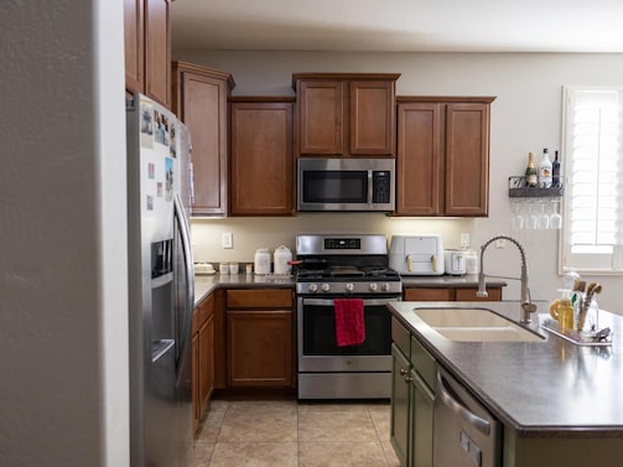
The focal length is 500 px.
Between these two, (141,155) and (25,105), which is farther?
(141,155)

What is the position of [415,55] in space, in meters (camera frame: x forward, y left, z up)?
(4.18, -0.86, 1.48)

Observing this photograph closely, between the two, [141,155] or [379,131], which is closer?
[141,155]

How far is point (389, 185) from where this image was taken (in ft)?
12.6

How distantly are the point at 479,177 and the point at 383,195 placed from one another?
778mm

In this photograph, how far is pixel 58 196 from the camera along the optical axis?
3.52 feet

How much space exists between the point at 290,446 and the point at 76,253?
221 centimetres

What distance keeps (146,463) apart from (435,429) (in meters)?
1.02

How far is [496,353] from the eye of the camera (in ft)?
5.62

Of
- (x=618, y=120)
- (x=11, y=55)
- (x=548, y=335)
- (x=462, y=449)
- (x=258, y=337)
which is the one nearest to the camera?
(x=11, y=55)

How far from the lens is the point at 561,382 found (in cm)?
144

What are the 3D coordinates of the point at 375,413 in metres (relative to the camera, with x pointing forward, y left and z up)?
(3.40, -0.44, -1.22)

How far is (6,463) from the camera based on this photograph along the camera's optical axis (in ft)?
3.55

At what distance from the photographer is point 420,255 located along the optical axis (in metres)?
3.93

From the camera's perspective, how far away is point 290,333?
358 cm

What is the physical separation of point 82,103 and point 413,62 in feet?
11.7

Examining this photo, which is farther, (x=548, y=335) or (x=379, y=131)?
(x=379, y=131)

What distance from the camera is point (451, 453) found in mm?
1663

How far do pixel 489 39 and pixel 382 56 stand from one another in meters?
0.84

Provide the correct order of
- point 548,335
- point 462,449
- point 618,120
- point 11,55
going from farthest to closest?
point 618,120, point 548,335, point 462,449, point 11,55

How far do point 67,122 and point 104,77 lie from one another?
128 mm

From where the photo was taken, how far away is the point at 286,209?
12.7ft

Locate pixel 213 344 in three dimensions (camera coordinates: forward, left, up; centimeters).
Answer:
(348, 68, -78)
